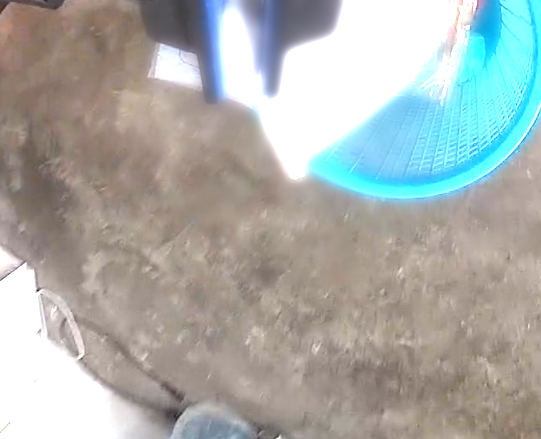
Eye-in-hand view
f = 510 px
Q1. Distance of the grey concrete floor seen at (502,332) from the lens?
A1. 732 mm

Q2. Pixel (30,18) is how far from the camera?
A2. 833 mm

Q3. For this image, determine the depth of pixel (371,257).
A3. 775 mm

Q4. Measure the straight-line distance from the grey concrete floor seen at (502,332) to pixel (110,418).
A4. 1010 mm

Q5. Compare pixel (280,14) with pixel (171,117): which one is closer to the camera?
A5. pixel (280,14)

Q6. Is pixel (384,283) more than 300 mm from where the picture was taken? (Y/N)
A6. Y

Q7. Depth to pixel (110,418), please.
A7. 1253 mm

